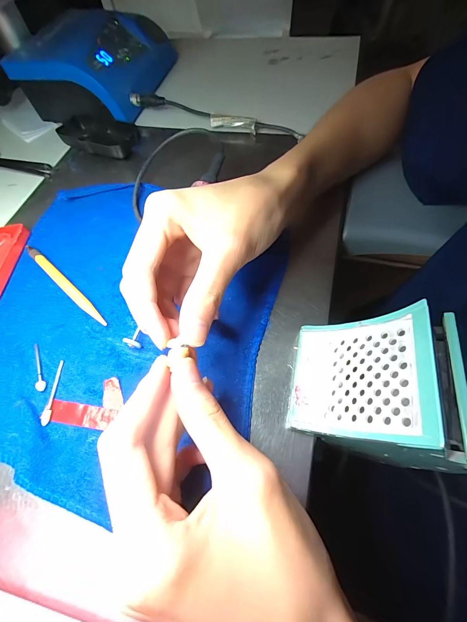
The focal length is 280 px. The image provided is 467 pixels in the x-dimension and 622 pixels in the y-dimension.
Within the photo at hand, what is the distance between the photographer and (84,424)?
0.198m

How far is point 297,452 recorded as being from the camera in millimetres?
192

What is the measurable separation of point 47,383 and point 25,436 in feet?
0.126

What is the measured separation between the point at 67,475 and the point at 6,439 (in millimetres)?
56

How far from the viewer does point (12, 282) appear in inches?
10.44

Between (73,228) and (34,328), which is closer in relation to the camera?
(34,328)

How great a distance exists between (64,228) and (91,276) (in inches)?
3.21

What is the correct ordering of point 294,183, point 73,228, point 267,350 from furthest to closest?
point 73,228 → point 267,350 → point 294,183

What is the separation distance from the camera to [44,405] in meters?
0.208

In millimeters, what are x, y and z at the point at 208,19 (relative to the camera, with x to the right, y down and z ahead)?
(-54, -626, 565)

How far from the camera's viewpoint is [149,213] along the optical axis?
16.1 cm

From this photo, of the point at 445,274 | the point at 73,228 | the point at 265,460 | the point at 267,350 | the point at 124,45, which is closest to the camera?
the point at 265,460

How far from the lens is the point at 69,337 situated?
23.1 cm

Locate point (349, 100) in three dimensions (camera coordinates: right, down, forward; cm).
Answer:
(10.8, -19.6, 25.3)

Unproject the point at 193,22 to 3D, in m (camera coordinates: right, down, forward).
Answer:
(-0.125, -0.890, 0.810)

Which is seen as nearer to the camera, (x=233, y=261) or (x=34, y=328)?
(x=233, y=261)

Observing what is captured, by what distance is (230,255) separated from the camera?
156 mm

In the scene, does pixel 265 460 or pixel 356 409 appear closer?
pixel 265 460

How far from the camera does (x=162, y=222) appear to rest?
0.159 metres

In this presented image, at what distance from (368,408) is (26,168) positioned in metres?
0.458

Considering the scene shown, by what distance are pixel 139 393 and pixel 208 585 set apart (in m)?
0.075

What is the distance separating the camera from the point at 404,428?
0.149 metres

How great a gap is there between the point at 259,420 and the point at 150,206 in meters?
0.159
